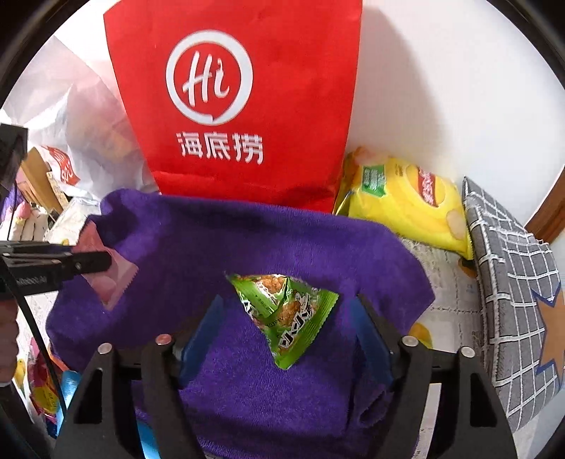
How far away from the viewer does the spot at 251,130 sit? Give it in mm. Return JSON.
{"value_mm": 157}
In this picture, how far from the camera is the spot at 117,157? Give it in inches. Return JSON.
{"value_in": 8.1}
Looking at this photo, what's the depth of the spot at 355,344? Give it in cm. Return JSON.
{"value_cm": 14.9}
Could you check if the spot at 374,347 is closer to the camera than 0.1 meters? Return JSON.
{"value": true}
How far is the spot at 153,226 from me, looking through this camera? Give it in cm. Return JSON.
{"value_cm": 22.8}
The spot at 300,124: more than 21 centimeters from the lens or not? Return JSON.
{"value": false}
